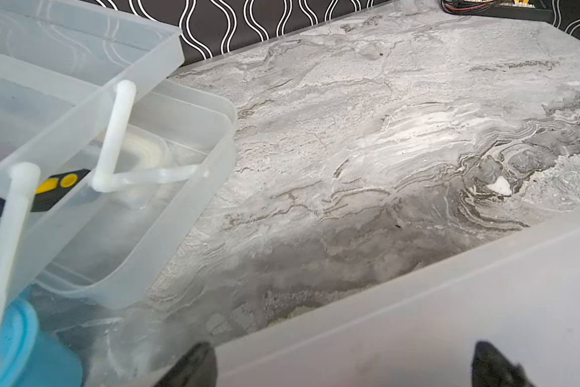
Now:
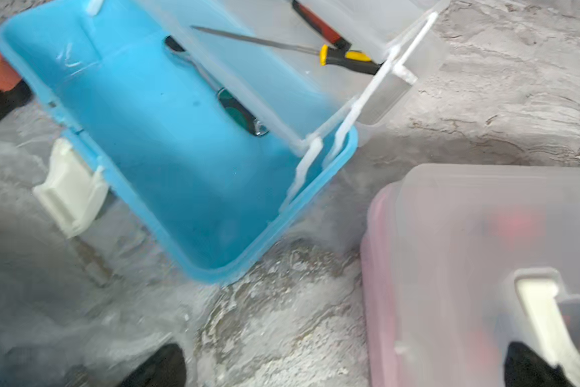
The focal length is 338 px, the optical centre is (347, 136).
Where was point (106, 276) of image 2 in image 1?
out of view
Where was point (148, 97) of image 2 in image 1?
out of view
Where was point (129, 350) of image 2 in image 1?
out of view
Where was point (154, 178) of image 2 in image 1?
out of view
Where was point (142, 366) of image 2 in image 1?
on the gripper
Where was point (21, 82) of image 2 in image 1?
out of view
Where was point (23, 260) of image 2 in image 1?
out of view
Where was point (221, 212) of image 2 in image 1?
out of view
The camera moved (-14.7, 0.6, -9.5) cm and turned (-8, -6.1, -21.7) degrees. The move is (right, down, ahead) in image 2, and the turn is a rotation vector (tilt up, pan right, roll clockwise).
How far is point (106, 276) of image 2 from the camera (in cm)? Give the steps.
Match in image 1: out of view, so can't triangulate
Depth by eye ≈ 25.6 cm
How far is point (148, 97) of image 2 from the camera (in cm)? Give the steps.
Match in image 1: out of view, so can't triangulate
Depth by eye ≈ 33.0 cm
